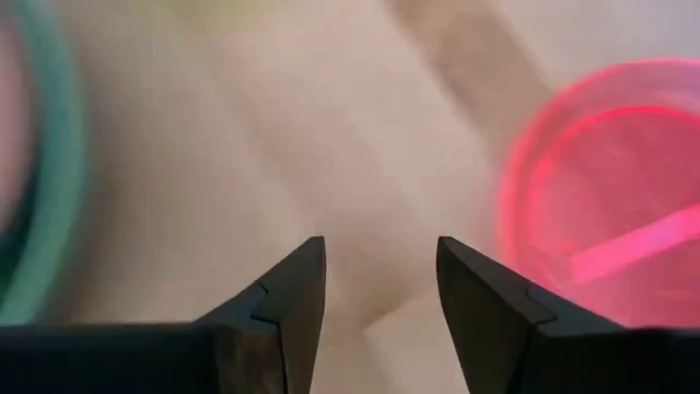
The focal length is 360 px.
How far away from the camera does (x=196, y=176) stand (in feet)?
0.550

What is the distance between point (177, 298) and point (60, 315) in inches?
2.02

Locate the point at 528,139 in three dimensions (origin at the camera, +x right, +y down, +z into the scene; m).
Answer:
(0.087, -0.029, 0.173)

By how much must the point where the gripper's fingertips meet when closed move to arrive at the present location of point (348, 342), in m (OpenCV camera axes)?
(-0.011, 0.046, 0.050)

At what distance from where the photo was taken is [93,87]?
173 mm

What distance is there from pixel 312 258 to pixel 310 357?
0.074ft

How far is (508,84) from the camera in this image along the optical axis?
0.177 metres

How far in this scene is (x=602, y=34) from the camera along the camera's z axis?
7.17 inches

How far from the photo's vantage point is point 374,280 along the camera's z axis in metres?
0.163

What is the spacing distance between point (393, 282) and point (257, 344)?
0.123 m

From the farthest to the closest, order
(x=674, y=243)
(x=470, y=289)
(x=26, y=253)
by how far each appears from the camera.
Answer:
1. (x=674, y=243)
2. (x=26, y=253)
3. (x=470, y=289)

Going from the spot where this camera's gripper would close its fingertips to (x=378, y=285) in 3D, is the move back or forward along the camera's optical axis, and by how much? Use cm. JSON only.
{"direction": "forward", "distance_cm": 5.3}

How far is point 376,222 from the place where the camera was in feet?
0.546

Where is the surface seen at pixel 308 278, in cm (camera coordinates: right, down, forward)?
(-0.9, 1.7, 7.6)

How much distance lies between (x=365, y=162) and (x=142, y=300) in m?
0.120

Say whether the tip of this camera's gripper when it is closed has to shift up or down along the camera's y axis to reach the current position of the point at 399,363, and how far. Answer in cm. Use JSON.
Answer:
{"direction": "down", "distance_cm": 5.5}

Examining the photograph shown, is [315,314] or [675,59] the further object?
[675,59]

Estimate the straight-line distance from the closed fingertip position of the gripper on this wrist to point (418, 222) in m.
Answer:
0.062

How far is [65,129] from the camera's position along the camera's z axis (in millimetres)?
149

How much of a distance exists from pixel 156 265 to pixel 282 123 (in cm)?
8.8

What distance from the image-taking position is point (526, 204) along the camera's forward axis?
16.9 centimetres

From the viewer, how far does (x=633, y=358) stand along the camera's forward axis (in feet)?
0.137

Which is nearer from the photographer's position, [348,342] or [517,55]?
[348,342]

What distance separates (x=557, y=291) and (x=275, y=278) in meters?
0.145

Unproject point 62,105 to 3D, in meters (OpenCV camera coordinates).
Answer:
(-0.122, -0.040, 0.150)

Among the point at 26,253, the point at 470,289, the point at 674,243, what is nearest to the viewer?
the point at 470,289

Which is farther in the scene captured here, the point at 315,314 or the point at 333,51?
the point at 333,51
